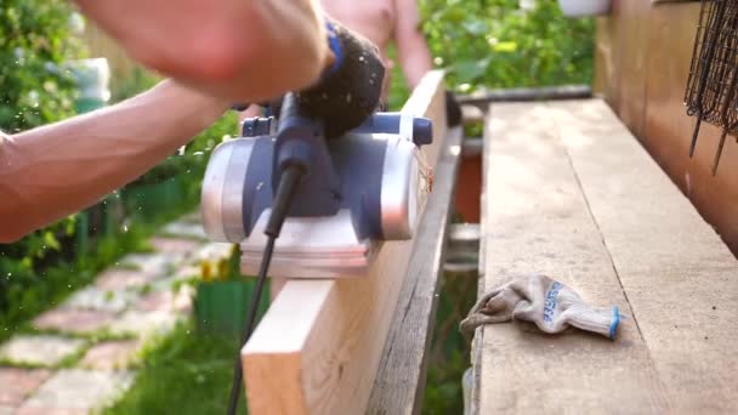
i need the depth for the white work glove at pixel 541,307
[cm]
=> around 149 centimeters
